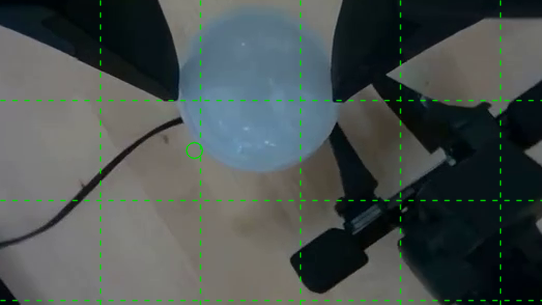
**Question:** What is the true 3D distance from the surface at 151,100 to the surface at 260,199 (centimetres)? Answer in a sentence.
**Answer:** In the real scene, the surface at 151,100 and the surface at 260,199 are separated by 11.2 centimetres, point to point.

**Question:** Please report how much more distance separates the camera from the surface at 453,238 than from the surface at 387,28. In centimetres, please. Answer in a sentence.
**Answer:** From the viewpoint, the surface at 453,238 is farther than the surface at 387,28 by approximately 8.1 centimetres.

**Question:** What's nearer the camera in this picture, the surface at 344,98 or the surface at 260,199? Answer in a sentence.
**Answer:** Of the surface at 344,98 and the surface at 260,199, nearest the camera position is the surface at 344,98.

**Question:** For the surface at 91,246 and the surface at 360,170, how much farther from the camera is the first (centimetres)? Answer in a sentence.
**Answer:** The surface at 91,246 is farther from the camera than the surface at 360,170 by 5.2 centimetres.

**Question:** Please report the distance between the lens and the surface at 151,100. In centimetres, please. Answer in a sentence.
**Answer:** The camera is separated from the surface at 151,100 by 25.7 centimetres.

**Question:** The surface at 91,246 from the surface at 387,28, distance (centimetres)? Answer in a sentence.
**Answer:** Taking depth into account, the surface at 91,246 and the surface at 387,28 are 27.7 centimetres apart.

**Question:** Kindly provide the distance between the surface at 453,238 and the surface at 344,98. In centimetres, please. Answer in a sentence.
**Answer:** Measured point to point, the surface at 453,238 and the surface at 344,98 are 8.8 centimetres apart.

